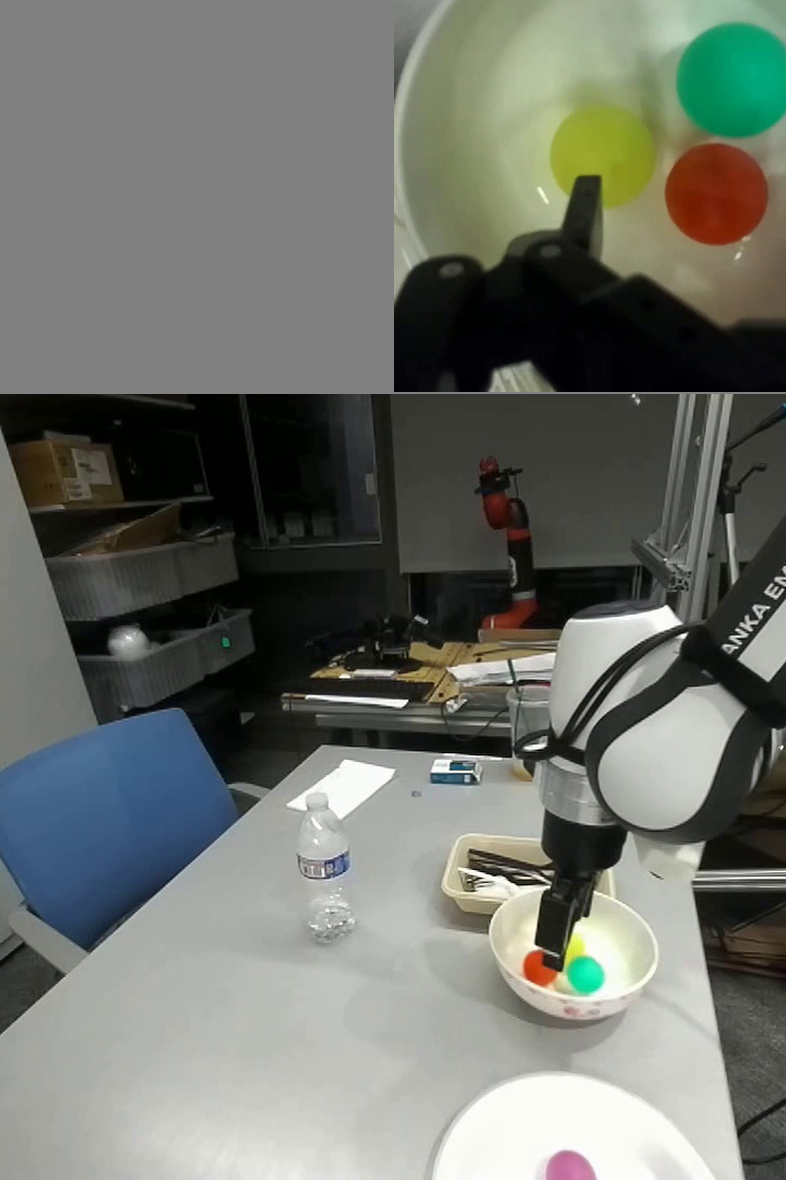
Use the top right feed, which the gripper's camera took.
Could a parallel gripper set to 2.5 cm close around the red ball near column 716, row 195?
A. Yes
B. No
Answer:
B. No
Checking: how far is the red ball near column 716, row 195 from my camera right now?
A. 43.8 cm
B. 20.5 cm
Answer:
B. 20.5 cm
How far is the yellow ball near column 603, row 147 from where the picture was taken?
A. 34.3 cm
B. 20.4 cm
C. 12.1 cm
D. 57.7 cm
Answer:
B. 20.4 cm
